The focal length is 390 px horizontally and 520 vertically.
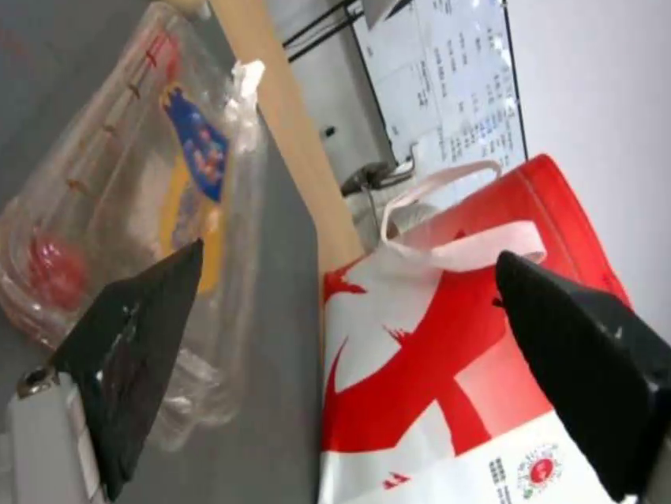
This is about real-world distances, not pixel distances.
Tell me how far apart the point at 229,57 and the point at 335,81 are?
3.02 m

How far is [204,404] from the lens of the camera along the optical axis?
0.771 ft

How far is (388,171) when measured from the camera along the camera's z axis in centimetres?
266.1

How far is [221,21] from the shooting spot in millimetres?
448

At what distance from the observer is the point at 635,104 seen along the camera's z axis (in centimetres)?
279.6

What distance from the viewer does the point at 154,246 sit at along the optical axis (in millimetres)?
216

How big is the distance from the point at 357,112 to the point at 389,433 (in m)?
3.30

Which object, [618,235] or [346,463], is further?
[618,235]

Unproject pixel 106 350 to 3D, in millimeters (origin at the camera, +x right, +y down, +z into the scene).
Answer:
(-45, 14, 72)

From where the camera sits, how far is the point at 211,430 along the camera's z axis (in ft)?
0.77

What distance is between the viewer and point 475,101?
2.95 m

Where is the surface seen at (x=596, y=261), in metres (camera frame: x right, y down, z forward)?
(0.204, 0.005, 0.308)

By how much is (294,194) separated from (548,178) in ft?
1.00

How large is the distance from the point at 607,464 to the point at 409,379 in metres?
0.26

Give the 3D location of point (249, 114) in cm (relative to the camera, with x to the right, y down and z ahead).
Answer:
(-8.3, -9.8, 36.8)

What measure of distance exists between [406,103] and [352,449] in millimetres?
3166

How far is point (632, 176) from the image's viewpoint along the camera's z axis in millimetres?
3024

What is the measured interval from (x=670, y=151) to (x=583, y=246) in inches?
138.12

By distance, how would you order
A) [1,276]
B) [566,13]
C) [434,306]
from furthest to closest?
[566,13] > [434,306] > [1,276]

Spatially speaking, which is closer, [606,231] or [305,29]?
[305,29]

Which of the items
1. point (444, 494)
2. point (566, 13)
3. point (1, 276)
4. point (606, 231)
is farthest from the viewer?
point (606, 231)

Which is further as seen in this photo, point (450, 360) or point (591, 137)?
point (591, 137)

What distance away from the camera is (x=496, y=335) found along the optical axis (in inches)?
12.67
